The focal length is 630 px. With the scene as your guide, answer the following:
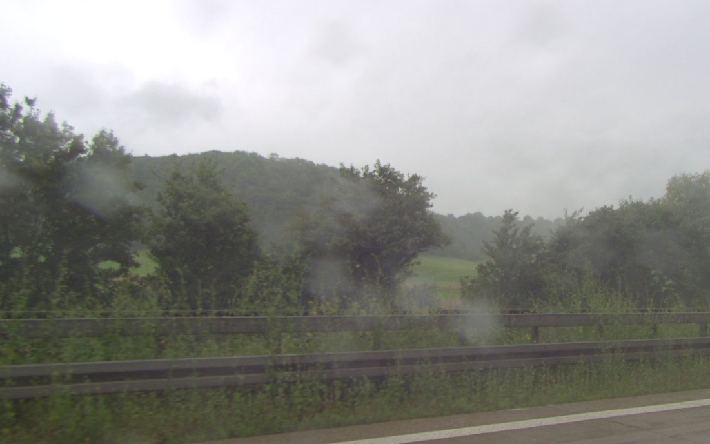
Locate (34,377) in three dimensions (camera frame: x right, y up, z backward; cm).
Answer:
(-298, -140, -612)

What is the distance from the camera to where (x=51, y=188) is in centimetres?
2690

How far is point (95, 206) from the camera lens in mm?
27047

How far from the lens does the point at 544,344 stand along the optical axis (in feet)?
28.8

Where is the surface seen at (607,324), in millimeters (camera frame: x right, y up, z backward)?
(3945, -1525, -9536)

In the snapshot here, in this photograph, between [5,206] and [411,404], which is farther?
[5,206]

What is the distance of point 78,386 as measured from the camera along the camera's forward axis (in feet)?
20.3

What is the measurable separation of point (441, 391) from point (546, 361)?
2.20 m

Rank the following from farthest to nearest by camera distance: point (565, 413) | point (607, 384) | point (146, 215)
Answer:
point (146, 215)
point (607, 384)
point (565, 413)

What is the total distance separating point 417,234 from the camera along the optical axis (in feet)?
118

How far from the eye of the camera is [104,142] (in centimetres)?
2850

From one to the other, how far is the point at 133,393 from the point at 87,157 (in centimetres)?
2317

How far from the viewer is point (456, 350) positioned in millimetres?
8232

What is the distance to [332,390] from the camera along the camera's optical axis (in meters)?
7.25

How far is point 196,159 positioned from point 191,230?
14.1 feet

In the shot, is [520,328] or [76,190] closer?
[520,328]

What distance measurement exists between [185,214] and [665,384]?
25605 millimetres

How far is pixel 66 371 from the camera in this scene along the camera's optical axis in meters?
6.16

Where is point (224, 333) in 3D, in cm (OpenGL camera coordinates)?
(-149, -123, -735)

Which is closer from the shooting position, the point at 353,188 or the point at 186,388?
the point at 186,388

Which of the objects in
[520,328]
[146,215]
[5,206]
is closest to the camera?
[520,328]

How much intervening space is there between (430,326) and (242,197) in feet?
79.8

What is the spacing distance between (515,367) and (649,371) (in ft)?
7.77
